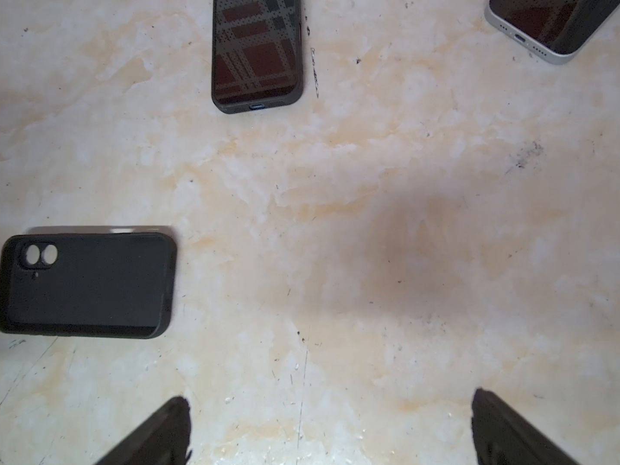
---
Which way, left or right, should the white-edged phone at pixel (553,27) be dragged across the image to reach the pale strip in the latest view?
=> left
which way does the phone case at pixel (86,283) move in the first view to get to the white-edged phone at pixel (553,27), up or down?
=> up
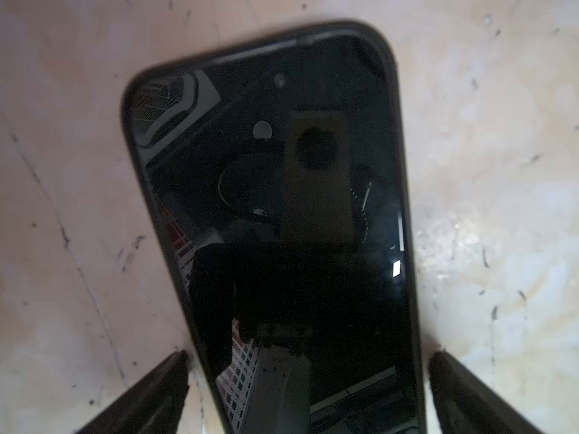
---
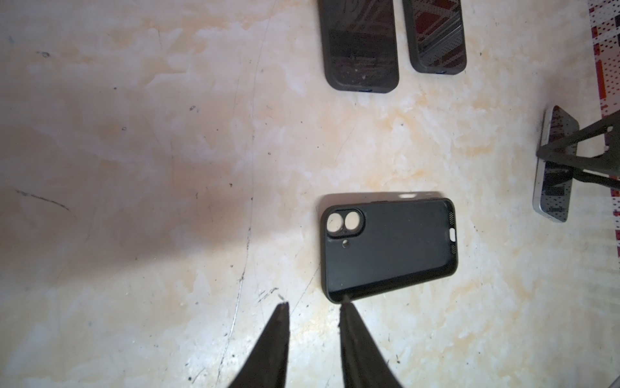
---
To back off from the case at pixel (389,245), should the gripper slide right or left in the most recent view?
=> left
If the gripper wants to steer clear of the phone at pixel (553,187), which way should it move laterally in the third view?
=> left
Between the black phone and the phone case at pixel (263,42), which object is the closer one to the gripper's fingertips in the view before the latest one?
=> the black phone
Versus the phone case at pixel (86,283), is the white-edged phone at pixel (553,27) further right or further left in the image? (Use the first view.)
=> right
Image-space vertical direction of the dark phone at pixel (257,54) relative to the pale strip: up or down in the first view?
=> up
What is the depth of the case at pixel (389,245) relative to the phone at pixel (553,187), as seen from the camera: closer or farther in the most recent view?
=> closer
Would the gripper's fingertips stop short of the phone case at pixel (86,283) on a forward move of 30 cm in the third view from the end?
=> no
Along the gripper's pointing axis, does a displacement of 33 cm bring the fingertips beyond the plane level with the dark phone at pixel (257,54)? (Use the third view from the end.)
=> yes
